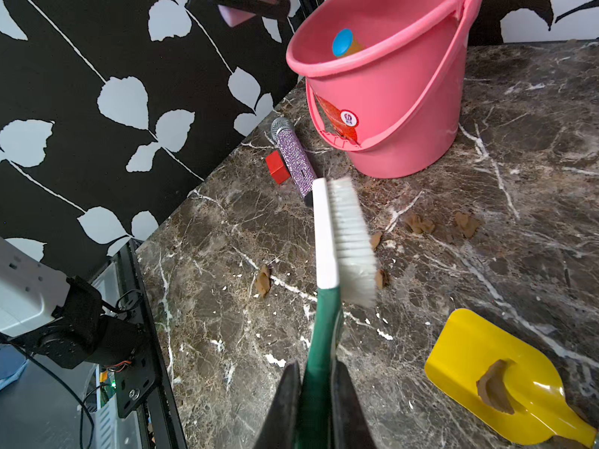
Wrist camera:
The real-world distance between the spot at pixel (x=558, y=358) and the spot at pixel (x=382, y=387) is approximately 5.7 in.
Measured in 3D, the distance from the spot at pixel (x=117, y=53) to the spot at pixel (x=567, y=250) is 29.8 in.
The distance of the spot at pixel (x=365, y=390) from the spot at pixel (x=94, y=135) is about 25.9 in.
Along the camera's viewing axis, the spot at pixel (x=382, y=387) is 9.3 in out.
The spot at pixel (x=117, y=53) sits 20.5 in from the camera.
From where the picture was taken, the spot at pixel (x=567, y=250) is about 8.7 in away.
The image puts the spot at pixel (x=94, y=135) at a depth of 21.5 in.
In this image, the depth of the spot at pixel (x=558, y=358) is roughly 7.4 in.
